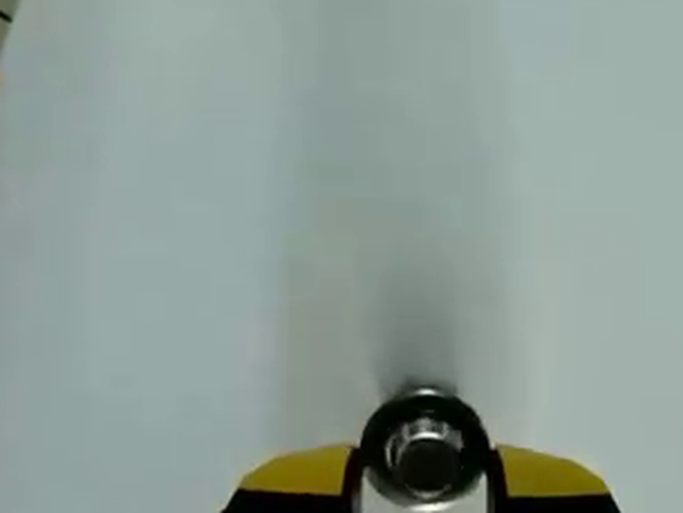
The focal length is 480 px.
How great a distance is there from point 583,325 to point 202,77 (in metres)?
0.195

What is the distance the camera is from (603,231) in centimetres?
16.6

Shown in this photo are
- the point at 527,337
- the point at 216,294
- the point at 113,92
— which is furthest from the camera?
the point at 113,92

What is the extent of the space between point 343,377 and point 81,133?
0.174 metres

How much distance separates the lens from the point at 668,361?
15.4cm

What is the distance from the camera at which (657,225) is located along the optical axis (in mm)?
163

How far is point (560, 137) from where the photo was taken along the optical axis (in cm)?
17.4

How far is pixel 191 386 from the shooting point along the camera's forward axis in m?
0.182

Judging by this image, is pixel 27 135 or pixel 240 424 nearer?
pixel 240 424

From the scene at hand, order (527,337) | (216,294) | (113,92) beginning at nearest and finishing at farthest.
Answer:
(527,337)
(216,294)
(113,92)

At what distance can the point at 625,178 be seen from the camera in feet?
0.550

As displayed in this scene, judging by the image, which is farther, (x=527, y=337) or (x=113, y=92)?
(x=113, y=92)

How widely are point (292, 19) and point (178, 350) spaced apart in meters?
0.154

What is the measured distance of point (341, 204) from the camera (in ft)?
0.602

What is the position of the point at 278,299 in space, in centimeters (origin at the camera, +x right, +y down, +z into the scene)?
(-2.4, 1.6, 18.2)

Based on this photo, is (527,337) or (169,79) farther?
(169,79)

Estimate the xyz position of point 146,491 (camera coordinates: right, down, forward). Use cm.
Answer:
(-8.9, 10.2, 17.9)

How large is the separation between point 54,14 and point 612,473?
0.381m

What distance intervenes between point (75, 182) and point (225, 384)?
123mm

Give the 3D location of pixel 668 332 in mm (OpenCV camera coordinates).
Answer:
(129, 32, 156)

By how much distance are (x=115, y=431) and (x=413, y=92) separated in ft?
0.640

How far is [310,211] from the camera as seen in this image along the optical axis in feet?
0.607

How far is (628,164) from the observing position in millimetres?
168
